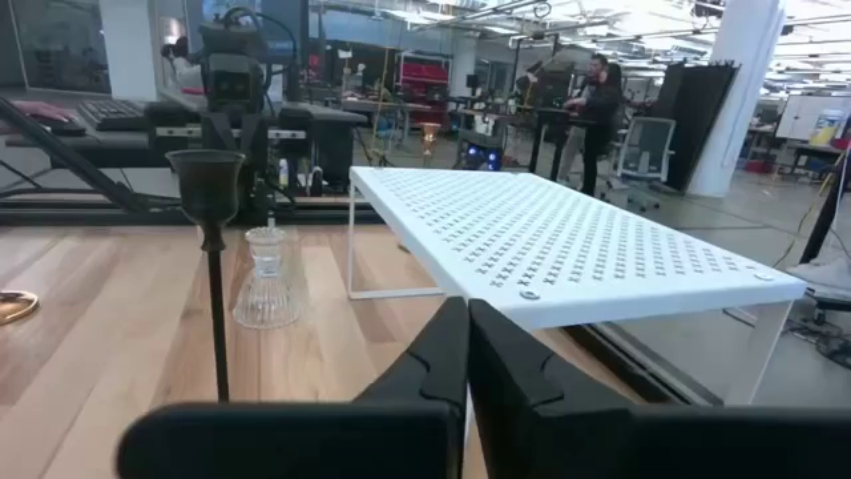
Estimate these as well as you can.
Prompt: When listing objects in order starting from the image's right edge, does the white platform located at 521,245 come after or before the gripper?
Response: before

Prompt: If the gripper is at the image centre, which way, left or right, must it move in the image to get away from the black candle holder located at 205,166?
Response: right

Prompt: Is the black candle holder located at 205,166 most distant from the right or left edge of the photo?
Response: right

